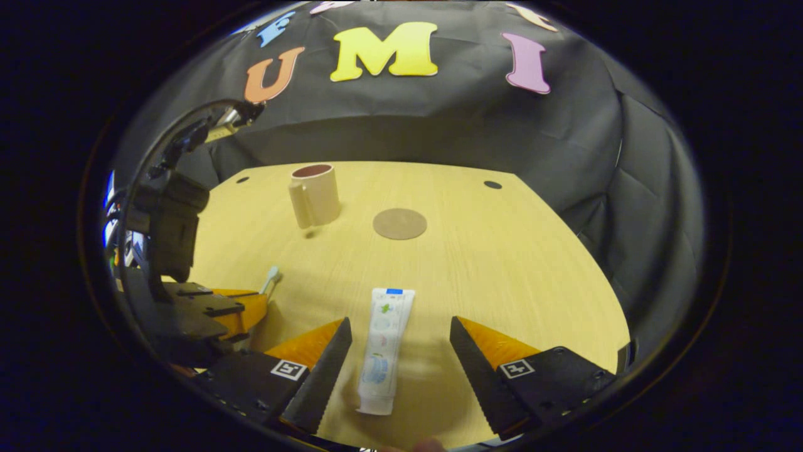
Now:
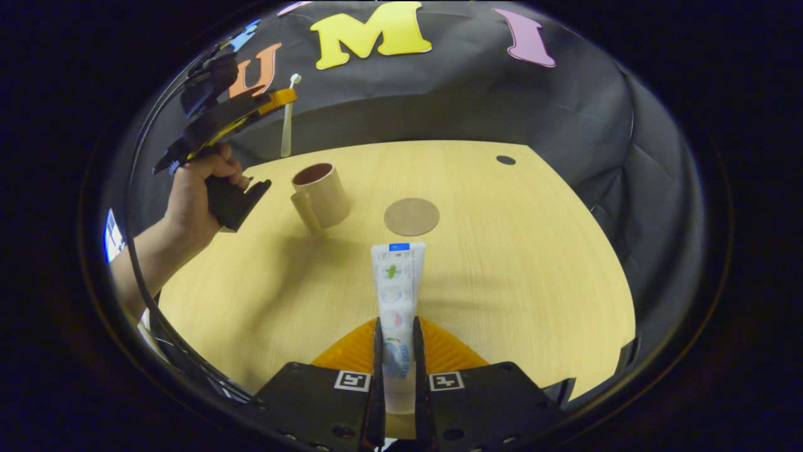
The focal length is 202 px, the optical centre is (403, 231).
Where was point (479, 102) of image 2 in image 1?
[473, 129]
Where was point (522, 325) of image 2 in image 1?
[510, 328]
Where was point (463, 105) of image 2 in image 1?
[458, 131]
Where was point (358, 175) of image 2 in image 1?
[352, 185]
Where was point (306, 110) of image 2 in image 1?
[311, 119]
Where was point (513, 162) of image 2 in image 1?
[500, 187]
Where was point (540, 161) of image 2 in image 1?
[526, 189]
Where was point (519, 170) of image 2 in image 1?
[506, 194]
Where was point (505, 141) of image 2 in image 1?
[494, 169]
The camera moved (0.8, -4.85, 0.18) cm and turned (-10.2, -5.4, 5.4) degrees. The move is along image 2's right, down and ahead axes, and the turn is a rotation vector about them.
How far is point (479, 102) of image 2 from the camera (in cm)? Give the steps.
In image 1: (473, 129)
Lens distortion: too large to triangulate
Depth by eye: about 42.0 cm
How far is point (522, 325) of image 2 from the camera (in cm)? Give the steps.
In image 1: (510, 328)
Lens distortion: too large to triangulate
Depth by eye: about 18.8 cm
